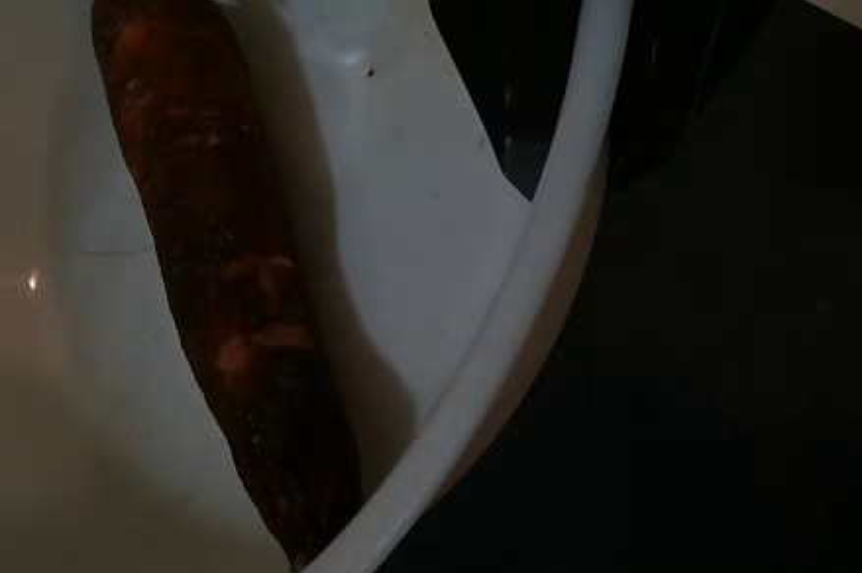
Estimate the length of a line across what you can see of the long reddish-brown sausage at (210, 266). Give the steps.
Real size ≈ 2.1 cm
Endpoints: (164, 280), (294, 242)
Apparent size = √((294 - 164)² + (280 - 242)²) = 135 px
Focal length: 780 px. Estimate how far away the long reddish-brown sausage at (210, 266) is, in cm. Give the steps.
Distance = focal length × real size / apparent size = 780 × 2.1 / 135 = 12.1 cm
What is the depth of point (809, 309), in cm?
40.5
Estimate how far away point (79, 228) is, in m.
0.167
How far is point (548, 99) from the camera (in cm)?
7.5
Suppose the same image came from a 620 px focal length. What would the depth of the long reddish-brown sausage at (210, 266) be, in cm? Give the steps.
Distance = focal length × real size / apparent size = 620 × 2.1 / 135 = 9.6 cm
